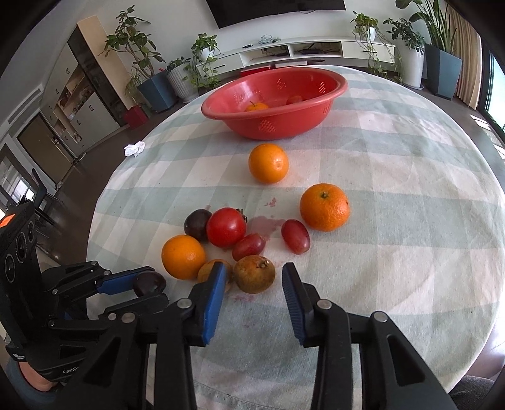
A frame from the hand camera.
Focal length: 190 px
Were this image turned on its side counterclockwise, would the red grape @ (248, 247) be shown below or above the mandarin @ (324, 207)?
below

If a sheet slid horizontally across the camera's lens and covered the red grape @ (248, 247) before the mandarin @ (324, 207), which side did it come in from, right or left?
left

